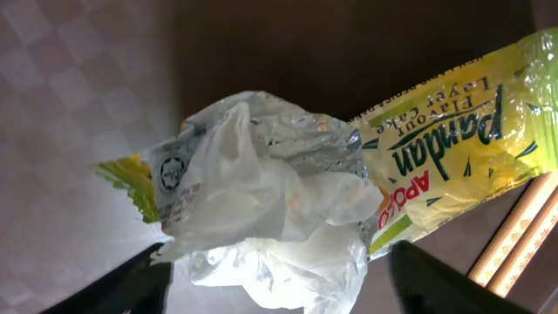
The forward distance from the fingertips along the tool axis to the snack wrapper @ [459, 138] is 1.1 inches.
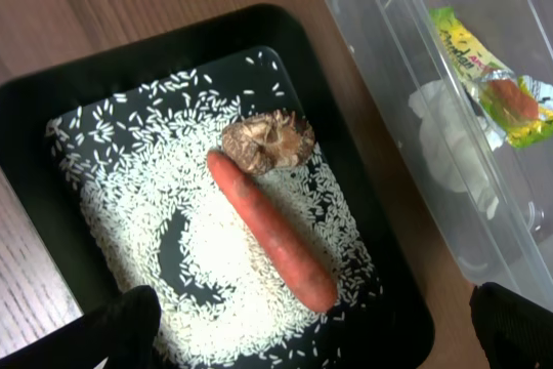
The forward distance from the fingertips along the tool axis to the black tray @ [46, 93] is 4.8 inches.
